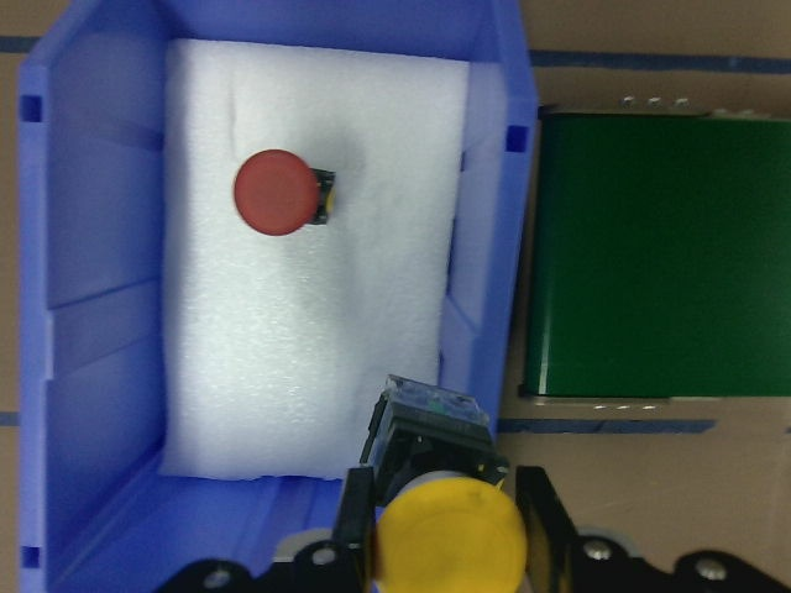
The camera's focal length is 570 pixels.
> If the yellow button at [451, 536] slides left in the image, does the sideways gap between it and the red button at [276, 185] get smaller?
yes
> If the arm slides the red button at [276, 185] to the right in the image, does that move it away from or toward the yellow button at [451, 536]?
toward
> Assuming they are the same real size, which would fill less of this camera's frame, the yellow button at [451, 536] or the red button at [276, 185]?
the red button
